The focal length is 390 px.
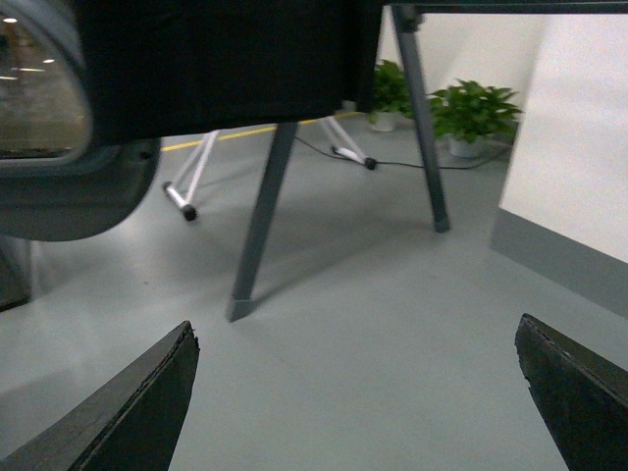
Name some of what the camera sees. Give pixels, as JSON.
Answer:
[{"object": "white wall panel", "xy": [579, 147]}]

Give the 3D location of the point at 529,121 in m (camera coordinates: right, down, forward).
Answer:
(0.564, -0.313, 1.017)

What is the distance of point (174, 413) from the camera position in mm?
88

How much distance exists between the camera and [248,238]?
83.7 centimetres

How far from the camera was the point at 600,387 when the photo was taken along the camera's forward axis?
74mm

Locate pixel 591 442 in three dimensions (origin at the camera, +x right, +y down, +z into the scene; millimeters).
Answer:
(55, 40, 77)

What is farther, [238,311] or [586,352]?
[238,311]

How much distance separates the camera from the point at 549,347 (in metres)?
0.087

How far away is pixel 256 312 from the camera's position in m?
0.883

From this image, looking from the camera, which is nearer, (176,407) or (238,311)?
(176,407)

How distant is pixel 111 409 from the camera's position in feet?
0.226

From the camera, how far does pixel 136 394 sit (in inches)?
2.89

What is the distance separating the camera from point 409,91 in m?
1.001

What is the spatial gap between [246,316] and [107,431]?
2.719 ft

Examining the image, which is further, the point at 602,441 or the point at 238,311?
the point at 238,311

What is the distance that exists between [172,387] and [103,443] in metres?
0.021

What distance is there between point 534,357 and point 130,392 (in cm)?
8.9

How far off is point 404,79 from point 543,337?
3.329 ft
